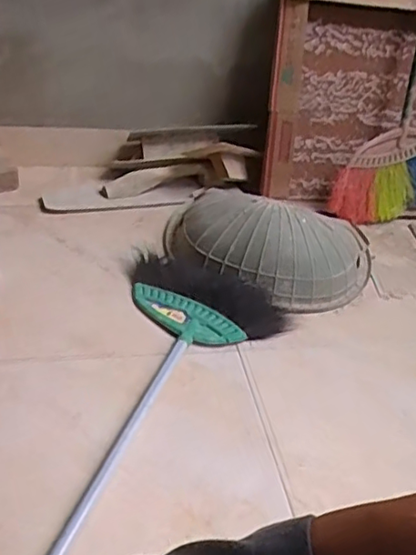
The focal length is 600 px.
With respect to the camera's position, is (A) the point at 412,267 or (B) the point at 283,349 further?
(A) the point at 412,267

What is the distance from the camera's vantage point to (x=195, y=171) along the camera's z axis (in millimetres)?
1459

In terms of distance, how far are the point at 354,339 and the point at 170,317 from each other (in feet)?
1.111

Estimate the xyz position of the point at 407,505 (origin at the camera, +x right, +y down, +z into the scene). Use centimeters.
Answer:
(5.8, 6.6, 17.0)

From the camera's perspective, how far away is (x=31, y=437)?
2.750 ft

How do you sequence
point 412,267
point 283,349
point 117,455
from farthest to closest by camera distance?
point 412,267, point 283,349, point 117,455

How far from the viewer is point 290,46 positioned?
143.1 centimetres

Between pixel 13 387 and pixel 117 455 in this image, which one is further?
pixel 13 387

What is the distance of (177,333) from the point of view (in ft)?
3.404

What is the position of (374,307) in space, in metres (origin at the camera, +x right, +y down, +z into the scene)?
(0.331, 0.061, 1.188)

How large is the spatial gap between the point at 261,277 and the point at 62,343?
38.6cm

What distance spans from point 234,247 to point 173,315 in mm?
184

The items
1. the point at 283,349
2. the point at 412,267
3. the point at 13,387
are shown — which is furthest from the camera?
the point at 412,267

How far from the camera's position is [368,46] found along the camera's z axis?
1.485m

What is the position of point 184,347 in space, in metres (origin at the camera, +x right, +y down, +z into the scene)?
(-0.040, 0.117, 0.997)

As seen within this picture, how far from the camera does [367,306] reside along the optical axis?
118.9 cm

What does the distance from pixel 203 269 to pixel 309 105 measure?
0.578 metres

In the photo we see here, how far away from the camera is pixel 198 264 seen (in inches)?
45.55

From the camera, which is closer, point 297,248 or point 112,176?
point 297,248

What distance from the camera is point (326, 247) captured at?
45.74 inches

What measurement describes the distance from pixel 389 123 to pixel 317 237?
1.777 feet

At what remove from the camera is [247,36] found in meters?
1.653

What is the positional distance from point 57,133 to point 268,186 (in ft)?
1.769
